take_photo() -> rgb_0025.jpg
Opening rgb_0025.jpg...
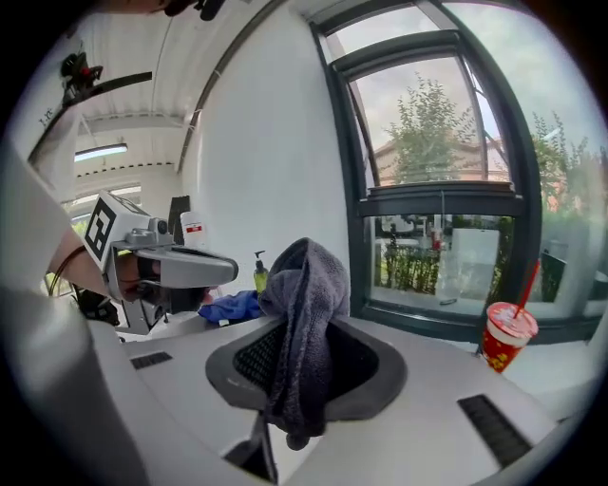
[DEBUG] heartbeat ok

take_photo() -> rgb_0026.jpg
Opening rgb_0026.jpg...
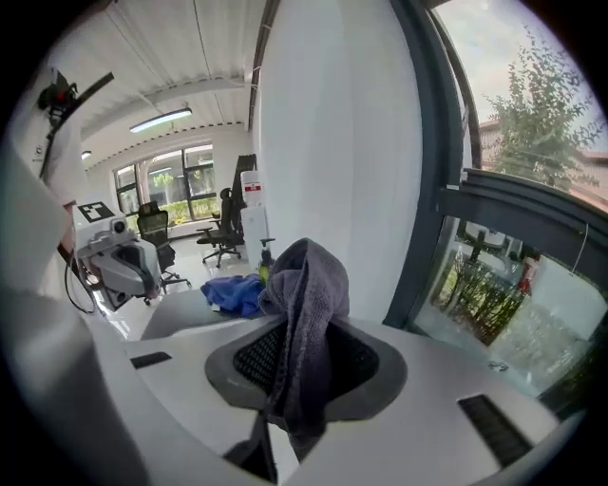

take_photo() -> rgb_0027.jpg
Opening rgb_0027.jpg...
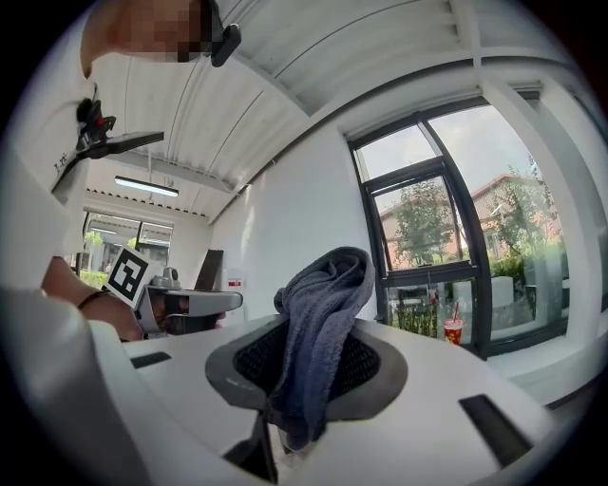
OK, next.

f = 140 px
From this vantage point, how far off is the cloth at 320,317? Around 8.5 cm.
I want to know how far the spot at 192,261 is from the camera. Around 298.0 cm.
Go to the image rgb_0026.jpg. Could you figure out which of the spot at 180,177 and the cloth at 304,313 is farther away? the spot at 180,177
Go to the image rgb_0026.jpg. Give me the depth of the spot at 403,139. About 22.9 cm.
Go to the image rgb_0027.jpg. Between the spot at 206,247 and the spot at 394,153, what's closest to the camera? Should be the spot at 394,153.
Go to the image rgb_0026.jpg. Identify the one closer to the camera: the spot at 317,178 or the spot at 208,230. Closer: the spot at 317,178
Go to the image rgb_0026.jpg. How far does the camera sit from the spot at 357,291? The camera is 34.4 cm from the spot at 357,291.
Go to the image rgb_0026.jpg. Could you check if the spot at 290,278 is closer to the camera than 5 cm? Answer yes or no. no
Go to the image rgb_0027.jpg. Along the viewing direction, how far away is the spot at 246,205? About 220.1 cm from the camera.
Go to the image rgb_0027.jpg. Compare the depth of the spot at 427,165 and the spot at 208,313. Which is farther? The spot at 427,165 is further.
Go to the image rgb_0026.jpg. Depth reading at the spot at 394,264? Close to 35.6 cm.
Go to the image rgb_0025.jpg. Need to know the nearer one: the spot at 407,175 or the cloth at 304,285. I'd say the cloth at 304,285.
